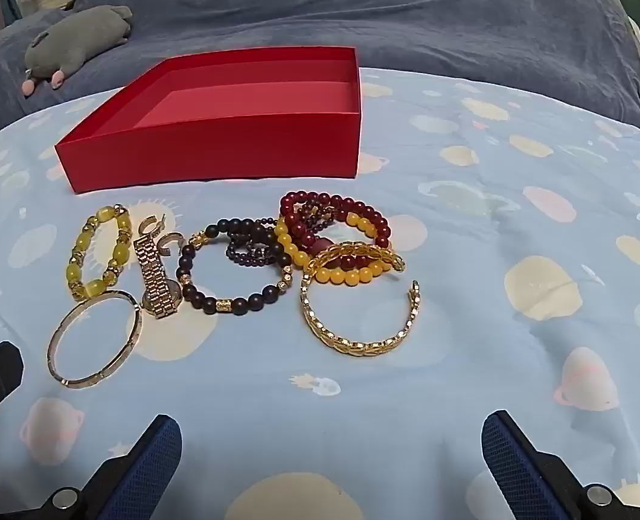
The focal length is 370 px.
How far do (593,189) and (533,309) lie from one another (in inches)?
8.09

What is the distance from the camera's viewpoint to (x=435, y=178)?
0.883 feet

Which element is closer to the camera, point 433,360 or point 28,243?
point 433,360

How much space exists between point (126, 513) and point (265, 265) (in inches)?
5.96

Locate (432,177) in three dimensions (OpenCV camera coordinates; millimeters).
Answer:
(83, -64, 269)

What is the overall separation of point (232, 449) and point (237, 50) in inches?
17.38

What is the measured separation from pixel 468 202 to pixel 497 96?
310 mm

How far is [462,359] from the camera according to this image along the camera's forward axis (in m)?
0.157

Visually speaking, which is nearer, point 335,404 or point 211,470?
point 211,470

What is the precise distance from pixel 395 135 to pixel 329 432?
26.8cm

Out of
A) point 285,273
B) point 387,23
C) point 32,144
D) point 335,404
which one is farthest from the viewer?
point 387,23

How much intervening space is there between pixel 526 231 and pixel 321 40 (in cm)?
85.2

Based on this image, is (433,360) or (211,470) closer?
(211,470)

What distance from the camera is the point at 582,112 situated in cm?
46.9

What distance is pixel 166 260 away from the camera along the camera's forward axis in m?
0.211

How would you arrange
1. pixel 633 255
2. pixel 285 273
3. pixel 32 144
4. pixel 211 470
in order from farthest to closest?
pixel 32 144 > pixel 633 255 > pixel 285 273 > pixel 211 470

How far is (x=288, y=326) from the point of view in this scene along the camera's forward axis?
0.174 metres

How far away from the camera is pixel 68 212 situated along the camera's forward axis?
0.838ft

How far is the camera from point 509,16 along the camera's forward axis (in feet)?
3.209

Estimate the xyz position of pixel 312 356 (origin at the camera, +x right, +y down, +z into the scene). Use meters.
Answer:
(-0.003, 0.043, 0.162)

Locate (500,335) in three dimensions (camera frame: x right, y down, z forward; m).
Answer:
(0.088, 0.035, 0.165)

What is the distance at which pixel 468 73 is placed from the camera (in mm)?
843

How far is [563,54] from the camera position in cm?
93.5
